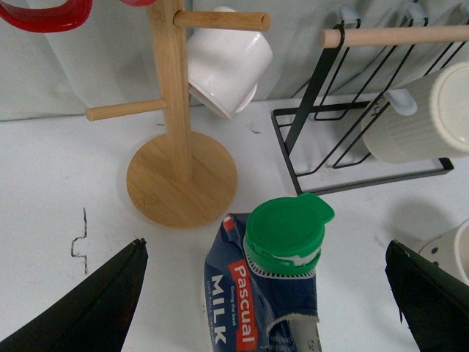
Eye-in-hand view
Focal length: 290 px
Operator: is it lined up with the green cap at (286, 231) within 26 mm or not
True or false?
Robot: true
